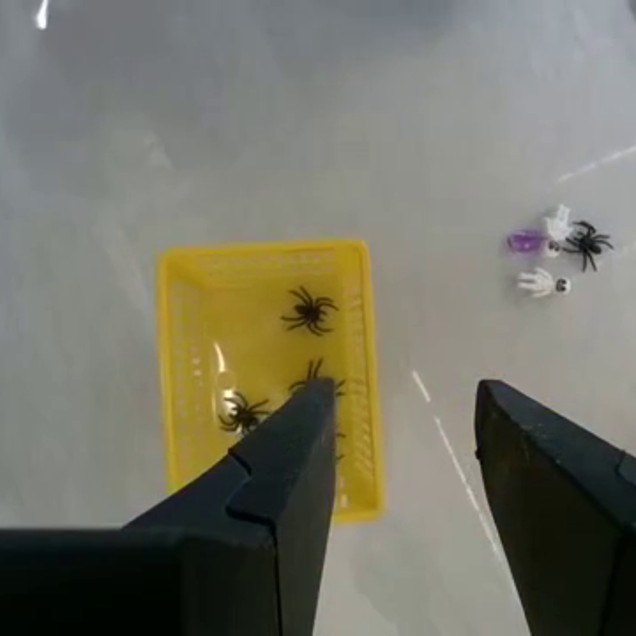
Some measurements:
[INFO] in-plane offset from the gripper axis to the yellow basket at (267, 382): Left by 7.1 cm and down by 10.8 cm.
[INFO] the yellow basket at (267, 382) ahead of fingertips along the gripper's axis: 22.3 cm.
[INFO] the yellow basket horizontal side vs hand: Left.
